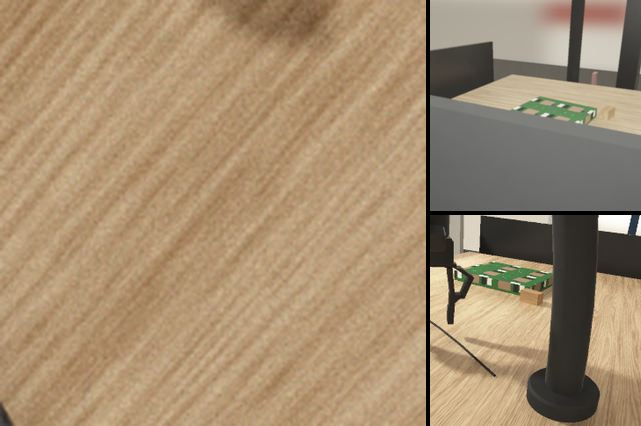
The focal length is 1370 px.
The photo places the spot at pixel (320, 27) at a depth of sixteen centimetres.
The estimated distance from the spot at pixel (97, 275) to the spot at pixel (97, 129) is two centimetres.
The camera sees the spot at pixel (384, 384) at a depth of eighteen centimetres.
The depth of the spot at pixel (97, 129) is seventeen centimetres.
